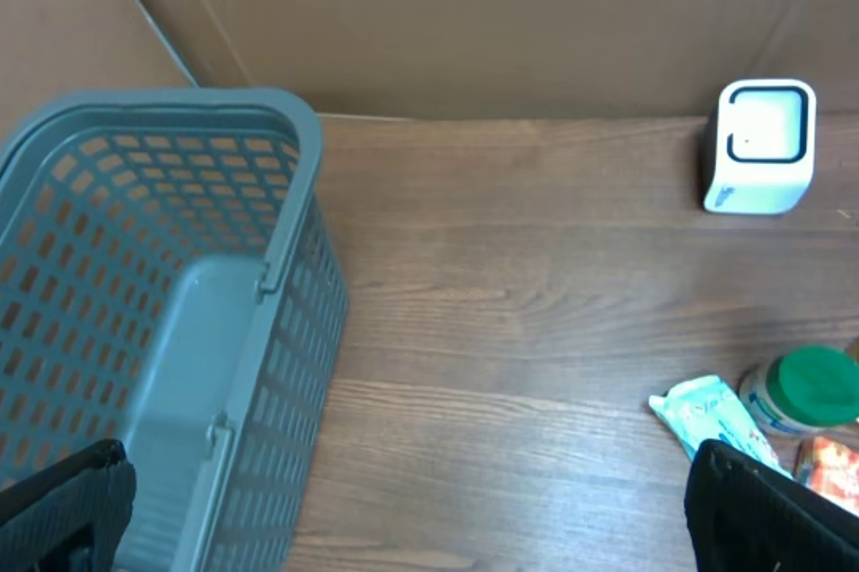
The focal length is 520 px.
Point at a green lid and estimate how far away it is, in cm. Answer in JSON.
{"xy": [816, 380], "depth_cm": 42.2}
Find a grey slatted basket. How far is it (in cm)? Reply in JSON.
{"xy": [126, 316], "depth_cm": 59.0}
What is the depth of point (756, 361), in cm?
51.6
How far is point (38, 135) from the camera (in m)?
0.454
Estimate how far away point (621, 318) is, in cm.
56.1
